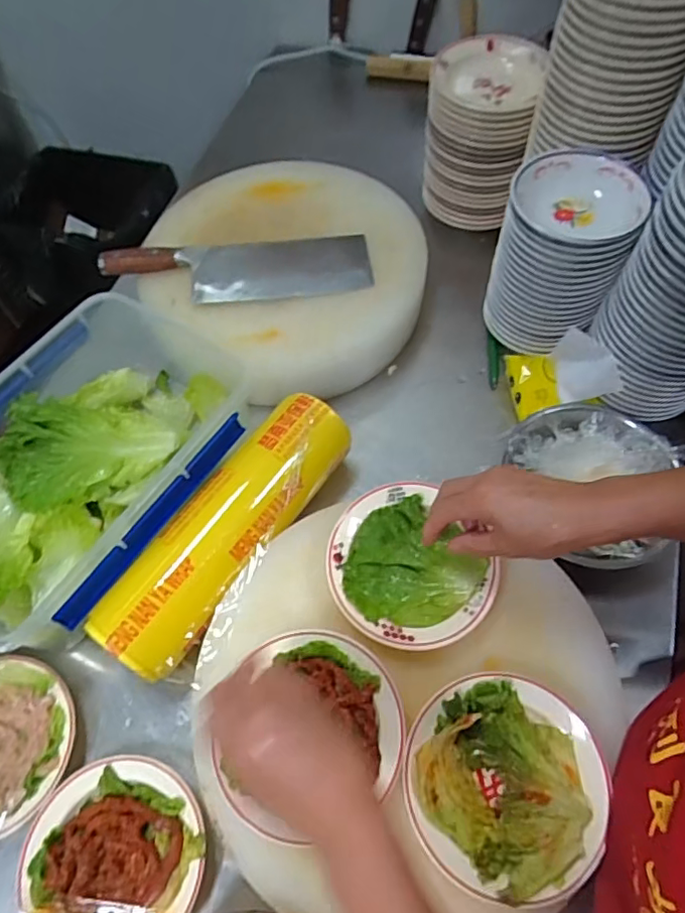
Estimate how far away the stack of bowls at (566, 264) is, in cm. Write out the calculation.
Edges: (591, 152), (542, 353)
Actual span ≈ 25.7 cm
Apparent span = sqrt((591 - 542)^2 + (353 - 152)^2) = 207 px
Focal length ≈ 580 px
Distance from the camera = focal length * actual span / apparent span = 580 * 25.7 / 207 = 72.0 cm
